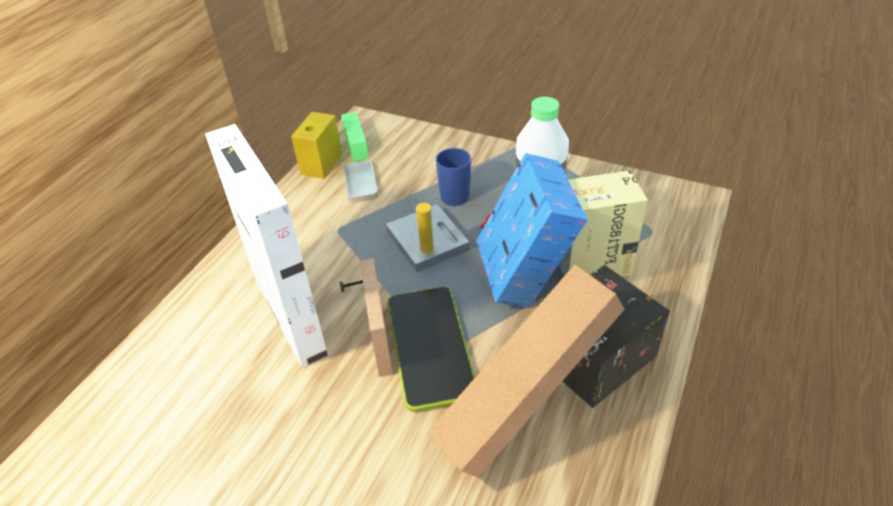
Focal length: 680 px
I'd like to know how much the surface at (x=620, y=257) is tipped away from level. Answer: 90 deg.
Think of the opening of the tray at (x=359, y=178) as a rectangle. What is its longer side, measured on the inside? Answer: 3 in.
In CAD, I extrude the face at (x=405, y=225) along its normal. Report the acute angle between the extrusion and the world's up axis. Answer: 0 deg.
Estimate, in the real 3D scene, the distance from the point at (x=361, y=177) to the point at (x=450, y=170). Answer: 6 in.
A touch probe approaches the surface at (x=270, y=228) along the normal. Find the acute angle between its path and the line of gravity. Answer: 90 deg.
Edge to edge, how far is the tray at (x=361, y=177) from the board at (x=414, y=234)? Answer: 3 in.
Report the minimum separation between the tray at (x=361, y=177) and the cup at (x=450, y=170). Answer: 3 in.
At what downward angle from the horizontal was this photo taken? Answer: 44 deg.
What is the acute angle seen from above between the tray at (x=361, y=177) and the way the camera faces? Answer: 9 deg.
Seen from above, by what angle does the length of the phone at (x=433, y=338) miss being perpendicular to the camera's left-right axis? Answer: 9 deg.
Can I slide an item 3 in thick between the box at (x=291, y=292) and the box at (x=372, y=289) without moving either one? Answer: No.
